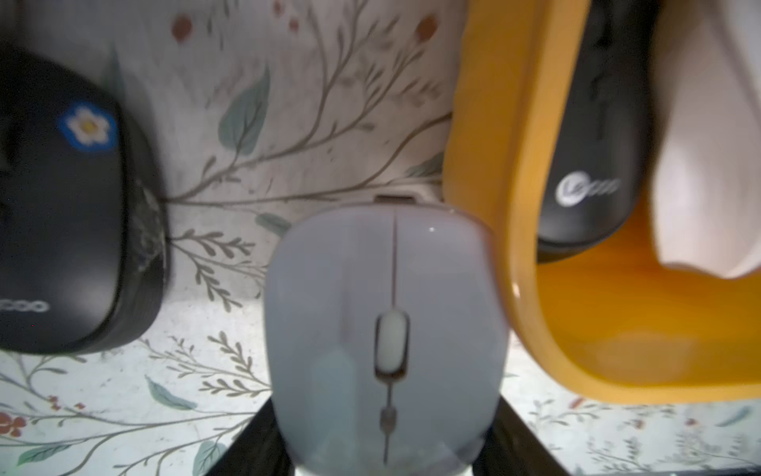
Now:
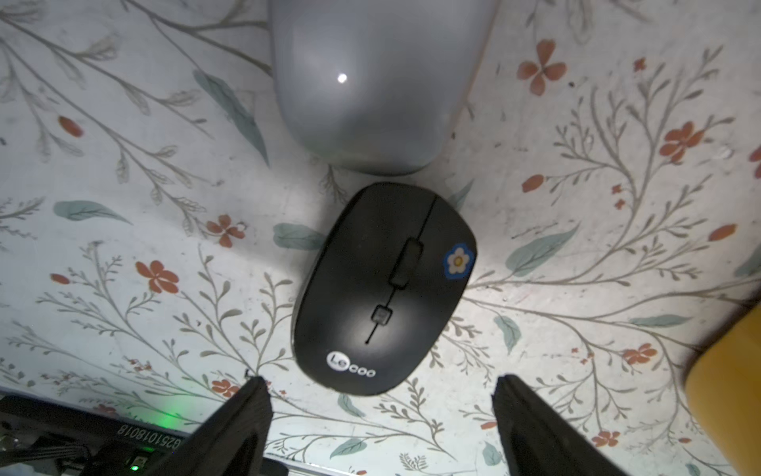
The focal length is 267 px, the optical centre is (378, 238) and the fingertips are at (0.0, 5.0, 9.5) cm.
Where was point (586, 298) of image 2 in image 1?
[338, 160]
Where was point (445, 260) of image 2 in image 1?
[64, 124]
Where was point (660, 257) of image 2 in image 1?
[382, 80]
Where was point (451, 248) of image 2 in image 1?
[67, 108]
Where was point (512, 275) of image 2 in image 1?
[238, 155]
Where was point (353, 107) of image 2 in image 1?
out of view
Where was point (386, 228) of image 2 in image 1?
out of view
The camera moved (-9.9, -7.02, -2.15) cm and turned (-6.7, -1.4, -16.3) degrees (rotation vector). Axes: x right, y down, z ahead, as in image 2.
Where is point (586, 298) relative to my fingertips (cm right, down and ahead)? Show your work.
In image 1: (338, 160)
Lens distortion: small
With the camera's turn undone = (338, 160) rotated by (6.7, 1.4, 16.3) degrees = (372, 118)
Parallax in x = 372 - 586 = -214 px
Pixels from centre = 372 - 378 = -6 px
Depth = (focal length · move right - pixels from centre · move ahead) / parallax = (267 · (-9.9) - (-6) · (-2.15)) / (-214) = (-2643.3 - 12.9) / (-214) = -2656.2 / (-214) = 12.4 cm
Right of the camera ≈ 9.7 cm
Down from the camera ≈ 2.6 cm
From the fingertips = (right, down, depth) - fingertips = (9.7, 2.6, 12.4) - (0.0, 5.0, 9.5) = (9.7, -2.4, 2.9) cm
Between the fingers? no
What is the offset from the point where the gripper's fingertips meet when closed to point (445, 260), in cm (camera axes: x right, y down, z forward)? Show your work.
In image 1: (64, 124)
Lens distortion: small
With the camera's turn undone = (64, 124) rotated by (6.7, 1.4, 16.3) degrees = (106, 0)
Parallax in x = 106 - 445 = -339 px
Pixels from centre = 106 - 378 = -272 px
Depth = (focal length · move right - pixels from centre · move ahead) / parallax = (267 · (-9.9) - (-272) · (-2.15)) / (-339) = (-2643.3 - 584.8) / (-339) = -3228.1 / (-339) = 9.5 cm
Right of the camera = (x - centre x) · depth / focal length = (445 - 378) · 9.5 / 267 = 2.4 cm
Down from the camera = (y - centre y) · depth / focal length = (260 - 238) · 9.5 / 267 = 0.8 cm
From the fingertips = (right, down, depth) - fingertips = (2.4, 0.8, 9.5) - (0.0, 5.0, 9.5) = (2.4, -4.2, 0.0) cm
Between the fingers? no
